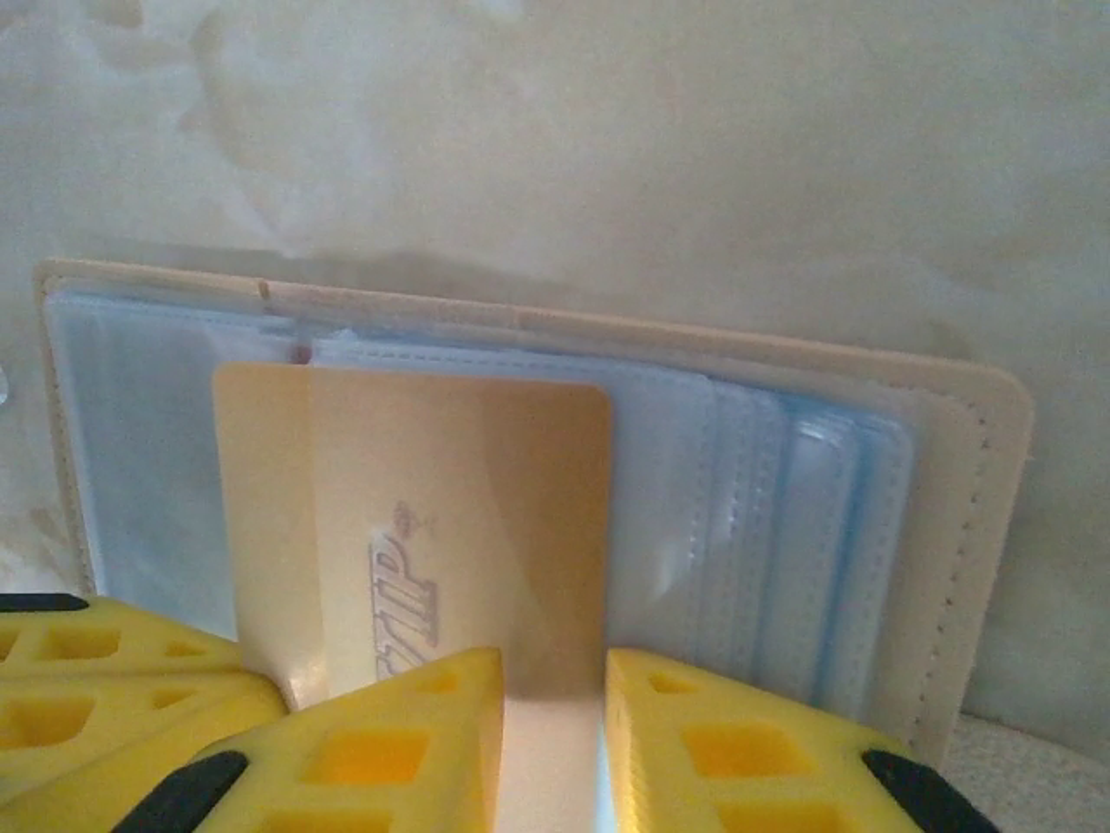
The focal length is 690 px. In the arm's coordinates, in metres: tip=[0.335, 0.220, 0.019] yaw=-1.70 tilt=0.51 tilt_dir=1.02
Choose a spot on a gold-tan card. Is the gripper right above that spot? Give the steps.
Gold-tan card: at (434, 504)
Going straight down, the gripper lands at: (559, 681)
Gap right in the image ≈ -0.015 m
Gap up in the image ≈ 0.025 m
Image right, in the arm's axes = (cos(yaw), sin(yaw)) = (cos(-1.70), sin(-1.70)) = (-0.129, -0.992)
Image up, in the arm's axes = (-sin(yaw), cos(yaw)) = (0.992, -0.129)
Move = gap right × image right + gap up × image up = -0.015 × (-0.129, -0.992) + 0.025 × (0.992, -0.129) = (0.027, 0.012) m
New position = tip + move = (0.335, 0.220) + (0.027, 0.012) = (0.362, 0.232) m
Length of the move = √(0.027² + 0.012²) = 0.030 m
Lined up (within 0.02 m)? 0.030 ≥ 0.02, so no
